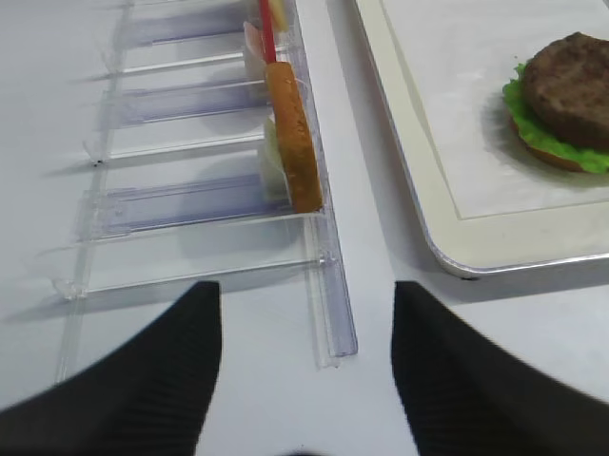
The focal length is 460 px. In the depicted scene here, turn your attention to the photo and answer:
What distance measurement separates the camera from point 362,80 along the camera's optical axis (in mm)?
410

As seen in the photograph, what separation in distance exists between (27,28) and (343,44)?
0.335 metres

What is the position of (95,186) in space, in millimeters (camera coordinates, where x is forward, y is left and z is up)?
(365, 163, 15)

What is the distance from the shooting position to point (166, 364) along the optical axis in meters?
0.078

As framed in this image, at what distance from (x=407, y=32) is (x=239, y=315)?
0.306 m

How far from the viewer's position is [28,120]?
1.356ft

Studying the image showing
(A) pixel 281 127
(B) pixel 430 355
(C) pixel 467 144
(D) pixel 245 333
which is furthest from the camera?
(C) pixel 467 144

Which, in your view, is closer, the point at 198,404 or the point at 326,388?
the point at 198,404

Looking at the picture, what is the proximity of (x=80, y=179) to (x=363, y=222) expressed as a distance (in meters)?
0.225

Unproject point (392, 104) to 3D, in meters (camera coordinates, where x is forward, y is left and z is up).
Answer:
(0.385, -0.072, 0.084)

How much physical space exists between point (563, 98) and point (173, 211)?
0.285 meters

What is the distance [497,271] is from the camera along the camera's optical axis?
28.7cm

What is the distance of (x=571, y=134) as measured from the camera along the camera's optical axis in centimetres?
31.8

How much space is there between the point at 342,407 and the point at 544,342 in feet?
0.404

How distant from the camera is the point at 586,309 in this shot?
0.923ft

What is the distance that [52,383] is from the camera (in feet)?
0.923

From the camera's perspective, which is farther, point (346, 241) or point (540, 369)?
point (346, 241)

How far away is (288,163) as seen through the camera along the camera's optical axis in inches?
10.29

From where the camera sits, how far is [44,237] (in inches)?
13.44

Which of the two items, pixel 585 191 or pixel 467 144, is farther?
pixel 467 144

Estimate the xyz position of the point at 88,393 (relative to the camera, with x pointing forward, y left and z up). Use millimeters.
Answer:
(67, 31, -27)

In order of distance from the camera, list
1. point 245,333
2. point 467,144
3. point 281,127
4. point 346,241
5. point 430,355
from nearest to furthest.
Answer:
point 430,355
point 281,127
point 245,333
point 346,241
point 467,144

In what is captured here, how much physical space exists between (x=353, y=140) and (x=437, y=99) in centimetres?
8.0
